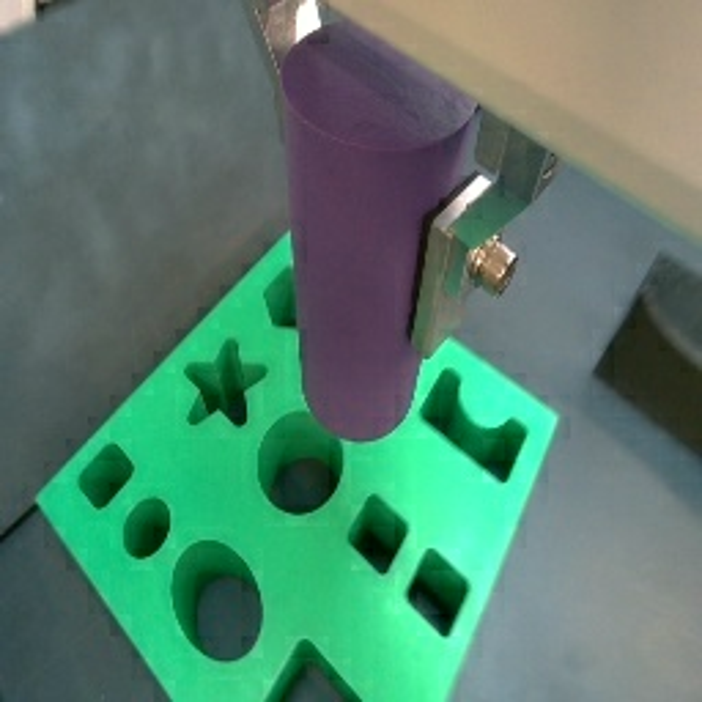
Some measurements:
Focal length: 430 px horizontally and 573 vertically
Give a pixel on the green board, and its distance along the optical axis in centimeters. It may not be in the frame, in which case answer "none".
(165, 412), 27.9 centimetres

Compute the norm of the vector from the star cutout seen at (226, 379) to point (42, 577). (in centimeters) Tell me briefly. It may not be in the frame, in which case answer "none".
15.1 centimetres or so.

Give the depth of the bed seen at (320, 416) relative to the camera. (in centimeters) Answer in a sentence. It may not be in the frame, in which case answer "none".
none

